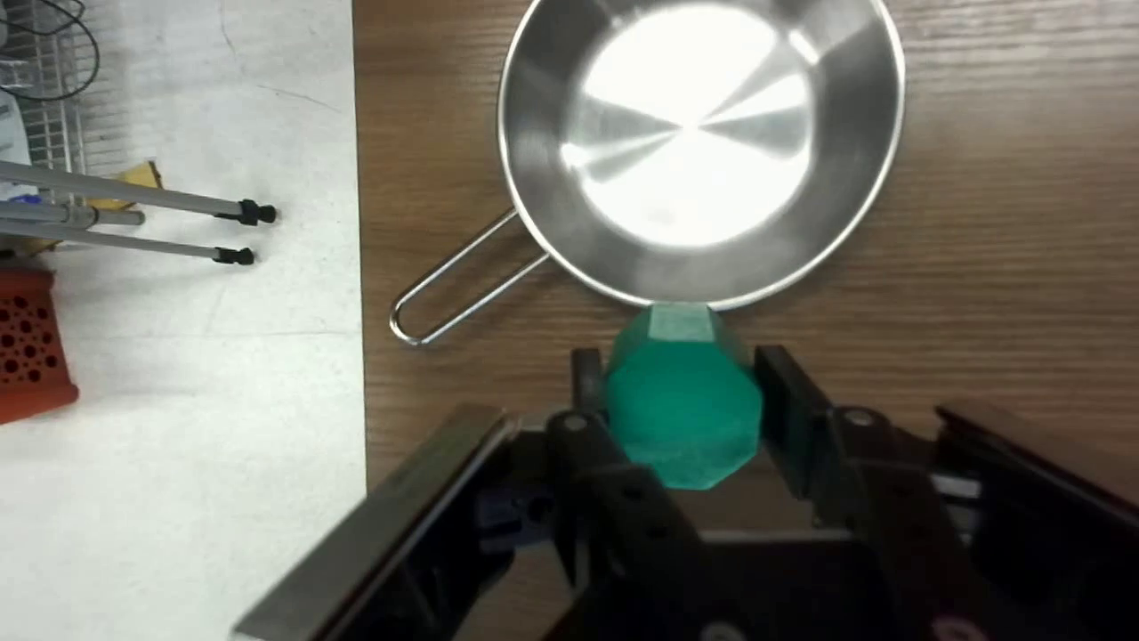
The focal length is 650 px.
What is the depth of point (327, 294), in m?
1.089
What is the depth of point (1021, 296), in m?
0.236
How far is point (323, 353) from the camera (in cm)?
110.2
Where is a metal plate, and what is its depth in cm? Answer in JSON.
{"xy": [701, 114], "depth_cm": 25.4}
